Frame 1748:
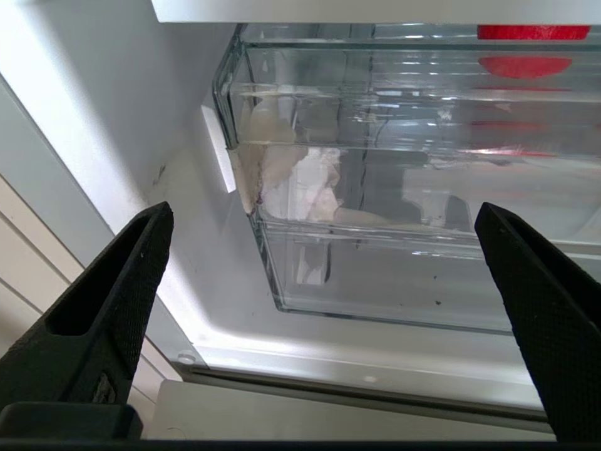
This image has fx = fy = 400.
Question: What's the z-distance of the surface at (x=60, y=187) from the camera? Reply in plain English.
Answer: About 14.2 cm.

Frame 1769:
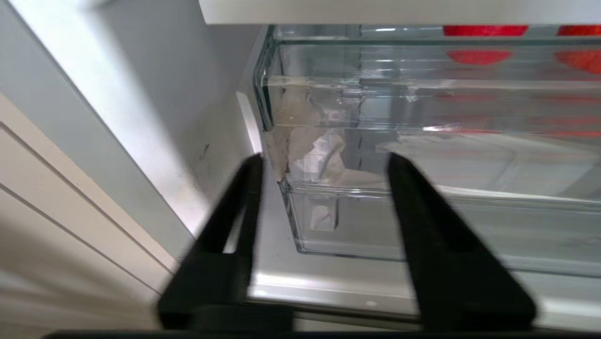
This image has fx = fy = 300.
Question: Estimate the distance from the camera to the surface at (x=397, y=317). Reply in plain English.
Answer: Around 25.0 cm.

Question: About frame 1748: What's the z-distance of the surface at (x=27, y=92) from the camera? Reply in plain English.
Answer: Its depth is about 11.3 cm.

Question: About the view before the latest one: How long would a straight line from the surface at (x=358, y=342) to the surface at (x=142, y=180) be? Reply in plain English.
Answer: It's about 15.2 cm.

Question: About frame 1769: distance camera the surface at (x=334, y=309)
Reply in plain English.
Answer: Approximately 25.9 cm.

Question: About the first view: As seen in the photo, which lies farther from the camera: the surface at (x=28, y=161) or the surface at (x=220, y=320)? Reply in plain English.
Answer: Looks like the surface at (x=220, y=320).

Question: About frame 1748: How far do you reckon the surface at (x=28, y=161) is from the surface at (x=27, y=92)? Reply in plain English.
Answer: I'd say 2.9 cm.

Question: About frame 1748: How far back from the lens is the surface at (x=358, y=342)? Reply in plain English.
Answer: Estimated at 23.4 cm.

